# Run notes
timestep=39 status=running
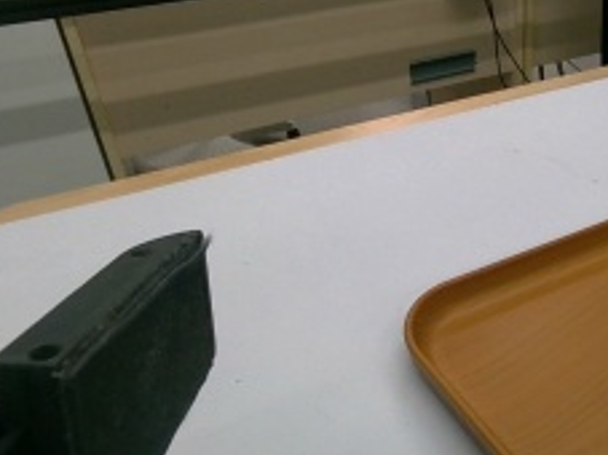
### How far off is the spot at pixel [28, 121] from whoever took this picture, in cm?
130.4 centimeters

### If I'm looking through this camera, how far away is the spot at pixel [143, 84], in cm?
137.3 centimeters

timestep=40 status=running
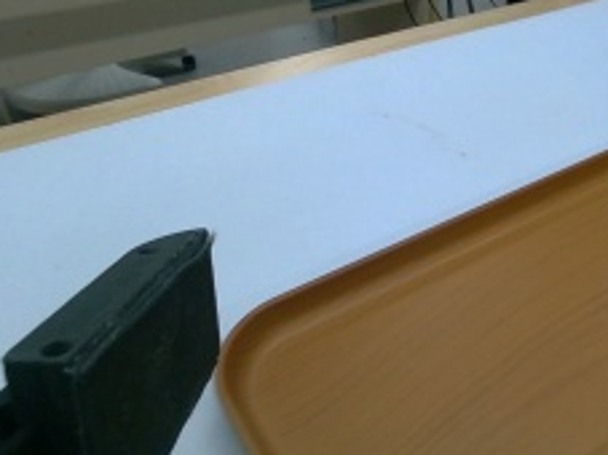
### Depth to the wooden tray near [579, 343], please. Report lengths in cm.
19.4 centimeters

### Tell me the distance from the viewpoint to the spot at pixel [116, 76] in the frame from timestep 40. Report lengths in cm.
184.8 centimeters

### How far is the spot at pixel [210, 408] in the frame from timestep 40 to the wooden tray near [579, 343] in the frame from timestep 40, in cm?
13.0 centimeters

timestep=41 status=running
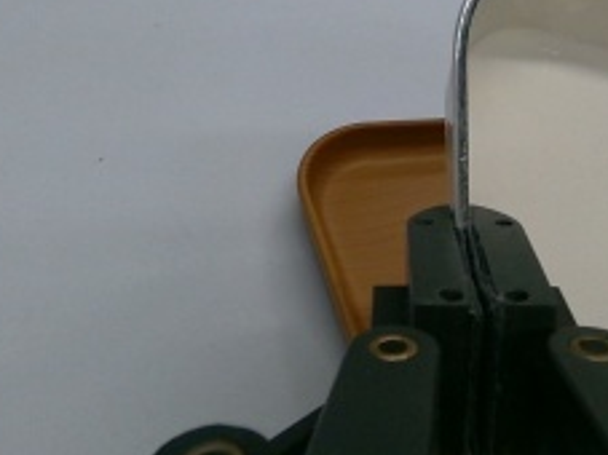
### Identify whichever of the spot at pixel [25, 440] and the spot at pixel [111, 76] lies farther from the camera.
the spot at pixel [111, 76]

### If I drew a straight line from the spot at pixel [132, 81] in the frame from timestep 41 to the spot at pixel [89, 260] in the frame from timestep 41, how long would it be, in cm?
8.9 centimeters

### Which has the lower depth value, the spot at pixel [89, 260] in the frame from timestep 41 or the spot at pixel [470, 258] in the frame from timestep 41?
the spot at pixel [470, 258] in the frame from timestep 41

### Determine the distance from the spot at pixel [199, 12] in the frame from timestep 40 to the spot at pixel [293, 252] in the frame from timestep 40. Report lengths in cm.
125.5 centimeters

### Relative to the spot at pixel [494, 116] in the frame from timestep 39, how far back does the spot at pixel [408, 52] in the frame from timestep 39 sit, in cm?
105.3 centimeters

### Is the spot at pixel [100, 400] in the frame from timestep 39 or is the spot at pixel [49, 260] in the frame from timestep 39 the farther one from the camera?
the spot at pixel [49, 260] in the frame from timestep 39

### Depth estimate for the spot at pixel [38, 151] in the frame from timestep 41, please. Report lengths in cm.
20.4 centimeters

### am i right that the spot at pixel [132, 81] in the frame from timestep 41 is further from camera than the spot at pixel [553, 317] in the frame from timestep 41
yes

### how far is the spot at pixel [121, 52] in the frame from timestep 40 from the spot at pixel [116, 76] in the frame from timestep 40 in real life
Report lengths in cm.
50.4 centimeters

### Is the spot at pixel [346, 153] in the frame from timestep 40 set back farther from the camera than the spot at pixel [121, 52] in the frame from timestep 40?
no

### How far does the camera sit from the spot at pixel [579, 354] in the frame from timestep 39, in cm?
20.2 centimeters

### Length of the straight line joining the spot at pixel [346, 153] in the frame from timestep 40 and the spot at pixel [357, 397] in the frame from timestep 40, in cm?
17.1 centimeters

